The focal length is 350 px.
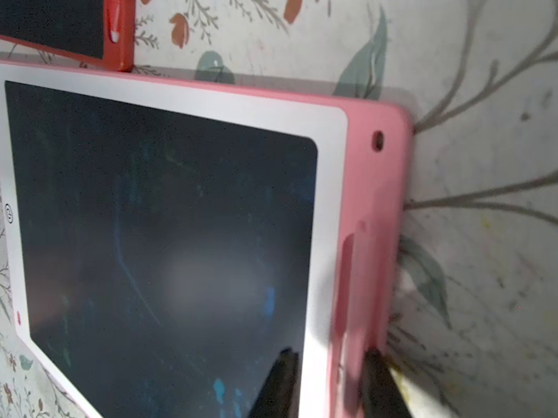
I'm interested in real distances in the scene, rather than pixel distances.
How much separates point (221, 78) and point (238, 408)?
111mm

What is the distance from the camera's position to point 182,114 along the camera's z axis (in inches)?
5.09

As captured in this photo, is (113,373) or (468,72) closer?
(468,72)

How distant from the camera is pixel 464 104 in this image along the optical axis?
2.83 inches

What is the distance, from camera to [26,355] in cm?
31.8

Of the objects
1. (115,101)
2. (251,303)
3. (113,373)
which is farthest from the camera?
(113,373)

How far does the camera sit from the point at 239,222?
122 millimetres

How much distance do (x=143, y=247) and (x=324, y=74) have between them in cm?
11.0

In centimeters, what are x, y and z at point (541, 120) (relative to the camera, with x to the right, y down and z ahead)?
(5.3, -1.6, 6.3)

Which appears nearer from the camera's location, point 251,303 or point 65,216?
point 251,303

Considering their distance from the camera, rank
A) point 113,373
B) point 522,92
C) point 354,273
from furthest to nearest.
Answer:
point 113,373, point 354,273, point 522,92

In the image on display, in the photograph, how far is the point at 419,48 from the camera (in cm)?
7.5

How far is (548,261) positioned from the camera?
0.07 meters

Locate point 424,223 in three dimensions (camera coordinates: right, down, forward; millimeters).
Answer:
(36, 3, 84)

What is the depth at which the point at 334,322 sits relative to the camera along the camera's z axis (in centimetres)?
10.3

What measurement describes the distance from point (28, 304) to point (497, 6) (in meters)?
0.32

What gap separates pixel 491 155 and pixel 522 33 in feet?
0.08

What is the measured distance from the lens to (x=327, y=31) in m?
0.09

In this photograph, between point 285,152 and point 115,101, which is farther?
point 115,101

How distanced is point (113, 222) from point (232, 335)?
8.1 centimetres

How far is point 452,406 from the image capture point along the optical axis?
0.09m

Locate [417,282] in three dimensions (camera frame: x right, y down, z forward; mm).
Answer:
(36, 18, 89)

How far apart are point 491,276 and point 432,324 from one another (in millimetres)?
20
